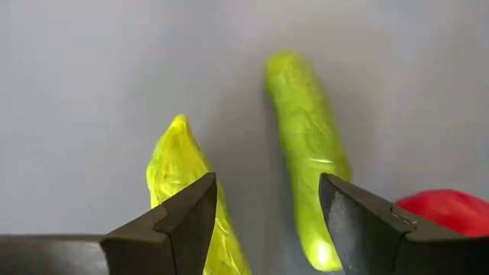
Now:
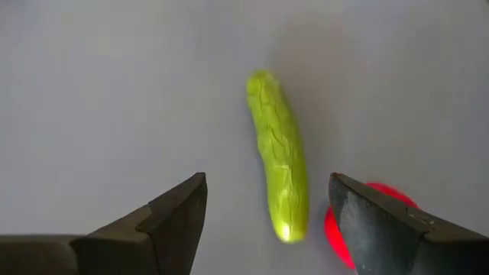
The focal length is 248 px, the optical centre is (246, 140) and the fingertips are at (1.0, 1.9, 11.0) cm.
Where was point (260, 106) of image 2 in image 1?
[287, 85]
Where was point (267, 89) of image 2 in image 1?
[296, 66]
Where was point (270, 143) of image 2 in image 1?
[302, 130]
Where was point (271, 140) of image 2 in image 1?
[304, 126]
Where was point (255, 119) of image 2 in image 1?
[279, 104]
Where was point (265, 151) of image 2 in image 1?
[294, 141]
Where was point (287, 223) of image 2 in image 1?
[326, 243]
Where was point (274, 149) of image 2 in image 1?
[308, 137]
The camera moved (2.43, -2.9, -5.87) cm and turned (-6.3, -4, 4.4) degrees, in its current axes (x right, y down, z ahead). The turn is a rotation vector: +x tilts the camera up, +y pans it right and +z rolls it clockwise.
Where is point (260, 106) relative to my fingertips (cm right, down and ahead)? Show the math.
In image 1: (287, 85)
Lens distortion: small
Corrected for the turn = (287, 85) rotated by (6.3, 4, -4.4) degrees = (301, 51)
Shift in y = 51 - 106 = -55 px
Pixels from centre = 51 - 140 = -89 px
Depth = (focal length * move down - pixels from centre * move ahead) / shift = (248 * (-2.9) - (-89) * (-5.87)) / (-55) = (-719.2 - 522.43) / (-55) = -1241.63 / (-55) = 22.6 cm
Right of the camera = (x - centre x) * depth / focal length = (260 - 246) * 22.6 / 248 = 1.3 cm
Down from the camera = (y - centre y) * depth / focal length = (106 - 140) * 22.6 / 248 = -3.1 cm
From the fingertips = (right, down, depth) - fingertips = (1.3, -3.1, 22.6) - (1.0, 1.9, 11.0) = (0.3, -5.0, 11.6) cm
Between the fingers? no
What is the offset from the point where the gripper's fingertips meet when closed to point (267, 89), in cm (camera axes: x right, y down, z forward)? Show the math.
In image 1: (296, 66)
Lens distortion: small
Corrected for the turn = (296, 66) rotated by (6.3, 4, -4.4) degrees = (309, 29)
Shift in y = 29 - 89 = -60 px
Pixels from centre = 29 - 140 = -111 px
Depth = (focal length * move down - pixels from centre * move ahead) / shift = (248 * (-2.9) - (-111) * (-5.87)) / (-60) = (-719.2 - 651.57) / (-60) = -1370.77 / (-60) = 22.8 cm
Right of the camera = (x - centre x) * depth / focal length = (267 - 246) * 22.8 / 248 = 1.9 cm
Down from the camera = (y - centre y) * depth / focal length = (89 - 140) * 22.8 / 248 = -4.7 cm
From the fingertips = (right, down, depth) - fingertips = (1.9, -4.7, 22.8) - (1.0, 1.9, 11.0) = (0.9, -6.6, 11.8) cm
Between the fingers? no
